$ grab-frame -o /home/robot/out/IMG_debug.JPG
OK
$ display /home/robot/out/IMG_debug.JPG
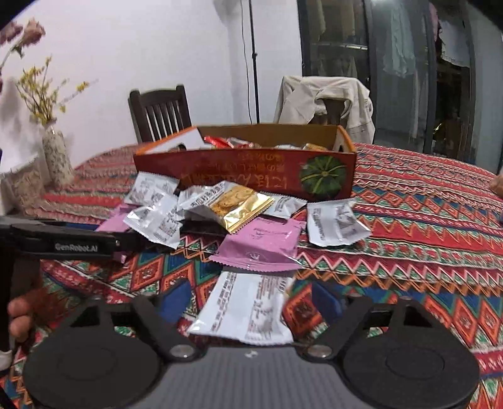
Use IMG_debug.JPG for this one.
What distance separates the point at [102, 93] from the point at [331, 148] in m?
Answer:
0.821 metres
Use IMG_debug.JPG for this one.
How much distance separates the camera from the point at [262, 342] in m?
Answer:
0.119 metres
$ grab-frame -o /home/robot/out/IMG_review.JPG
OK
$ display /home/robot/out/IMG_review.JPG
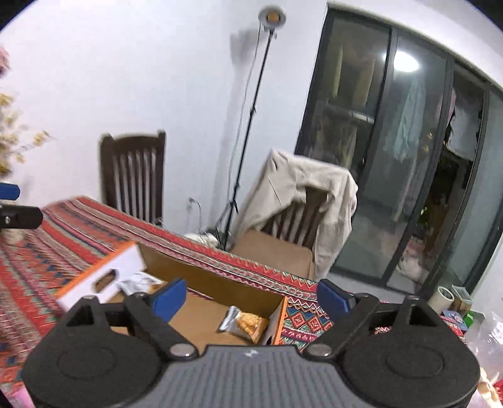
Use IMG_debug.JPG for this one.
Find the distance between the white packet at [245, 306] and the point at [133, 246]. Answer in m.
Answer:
0.123 metres
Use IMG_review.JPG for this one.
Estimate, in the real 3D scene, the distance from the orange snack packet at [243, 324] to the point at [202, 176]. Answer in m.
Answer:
1.450 metres
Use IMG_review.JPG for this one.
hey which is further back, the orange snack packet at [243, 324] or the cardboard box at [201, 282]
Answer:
the cardboard box
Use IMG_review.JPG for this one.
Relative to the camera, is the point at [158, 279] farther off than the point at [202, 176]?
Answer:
no
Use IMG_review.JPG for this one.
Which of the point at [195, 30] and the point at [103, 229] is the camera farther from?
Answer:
the point at [195, 30]
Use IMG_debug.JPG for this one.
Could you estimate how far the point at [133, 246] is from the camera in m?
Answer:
0.197 metres
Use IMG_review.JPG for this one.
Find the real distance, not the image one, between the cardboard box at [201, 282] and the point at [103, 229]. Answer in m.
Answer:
0.363 metres
